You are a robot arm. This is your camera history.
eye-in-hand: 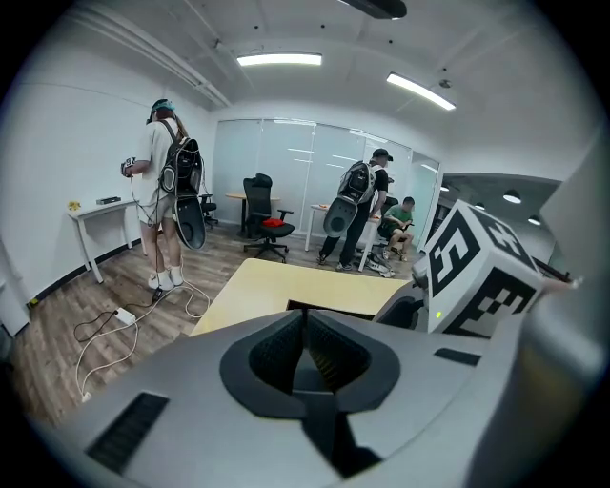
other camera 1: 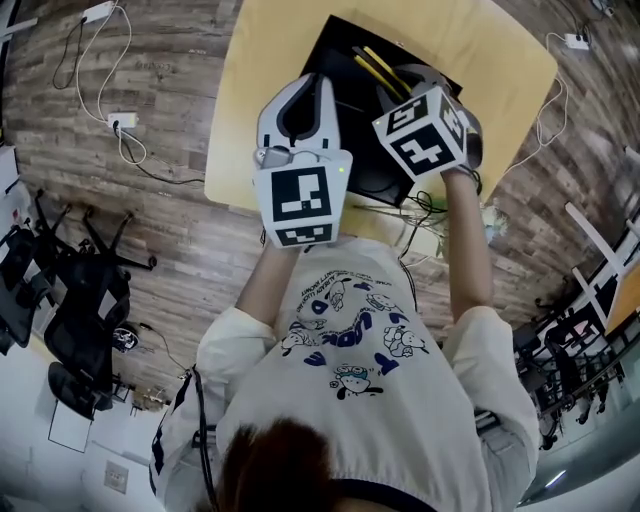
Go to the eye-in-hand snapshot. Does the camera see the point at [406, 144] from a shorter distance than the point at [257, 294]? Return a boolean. False
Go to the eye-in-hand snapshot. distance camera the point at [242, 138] I'd estimate 261 cm.
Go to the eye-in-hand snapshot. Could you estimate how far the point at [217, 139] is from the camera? 261 cm from the camera.
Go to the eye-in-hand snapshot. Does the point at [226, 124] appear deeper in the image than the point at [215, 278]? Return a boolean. True
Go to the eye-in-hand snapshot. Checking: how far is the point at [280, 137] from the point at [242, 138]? Somewhere around 86 cm.
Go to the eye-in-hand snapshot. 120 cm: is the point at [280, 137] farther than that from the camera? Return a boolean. True
